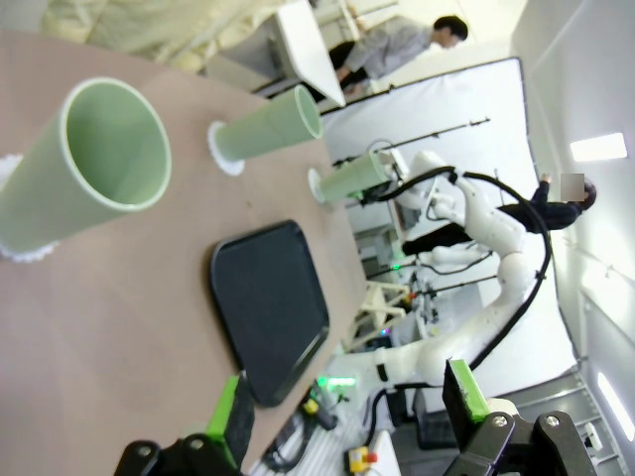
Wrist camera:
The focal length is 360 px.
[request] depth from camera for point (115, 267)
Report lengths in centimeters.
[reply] 33.6 cm or so.
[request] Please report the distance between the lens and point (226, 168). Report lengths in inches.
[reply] 22.7 in.
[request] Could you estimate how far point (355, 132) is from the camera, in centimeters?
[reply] Around 275.7 cm.
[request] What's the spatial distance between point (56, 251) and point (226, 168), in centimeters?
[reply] That's roughly 34.4 cm.
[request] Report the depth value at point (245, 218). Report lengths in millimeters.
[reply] That's 600 mm.
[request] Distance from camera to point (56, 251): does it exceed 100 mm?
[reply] Yes
